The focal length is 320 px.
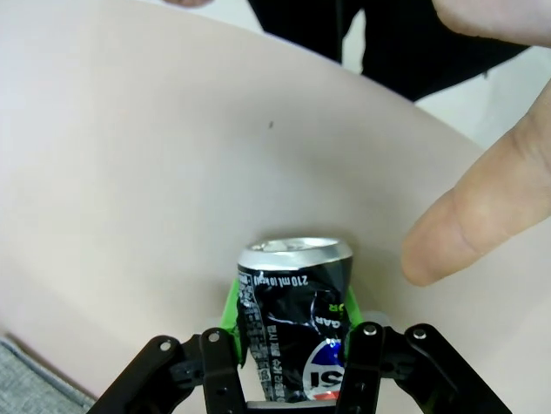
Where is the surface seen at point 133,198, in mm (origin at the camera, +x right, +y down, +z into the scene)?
(-80, -5, 168)

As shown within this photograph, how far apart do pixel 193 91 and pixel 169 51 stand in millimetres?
31

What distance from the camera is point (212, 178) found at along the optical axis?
16.4 centimetres

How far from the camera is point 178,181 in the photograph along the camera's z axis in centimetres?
16.5

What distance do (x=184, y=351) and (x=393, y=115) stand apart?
14.4 centimetres

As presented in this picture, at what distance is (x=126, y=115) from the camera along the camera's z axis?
0.166 metres

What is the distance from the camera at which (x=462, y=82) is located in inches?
6.10

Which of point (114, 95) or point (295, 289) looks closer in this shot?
point (295, 289)

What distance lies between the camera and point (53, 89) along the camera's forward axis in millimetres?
170

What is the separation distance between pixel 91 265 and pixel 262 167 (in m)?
0.121

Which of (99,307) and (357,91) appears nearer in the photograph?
(357,91)

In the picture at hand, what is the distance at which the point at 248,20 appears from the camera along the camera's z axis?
15.7 cm

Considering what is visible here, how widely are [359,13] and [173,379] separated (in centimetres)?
19.5

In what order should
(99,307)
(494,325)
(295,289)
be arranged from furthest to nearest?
1. (99,307)
2. (494,325)
3. (295,289)

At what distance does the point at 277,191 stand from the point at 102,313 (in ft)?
0.442

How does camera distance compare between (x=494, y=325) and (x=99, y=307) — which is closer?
(x=494, y=325)

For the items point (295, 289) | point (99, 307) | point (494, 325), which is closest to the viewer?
point (295, 289)

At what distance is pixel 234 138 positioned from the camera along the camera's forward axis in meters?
0.161

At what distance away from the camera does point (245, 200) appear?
0.534ft

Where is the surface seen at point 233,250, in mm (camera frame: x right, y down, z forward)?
(-22, 23, 165)

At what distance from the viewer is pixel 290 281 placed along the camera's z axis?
114mm

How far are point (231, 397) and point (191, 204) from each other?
0.355 ft

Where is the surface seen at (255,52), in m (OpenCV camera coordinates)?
(-0.011, -0.082, 0.157)
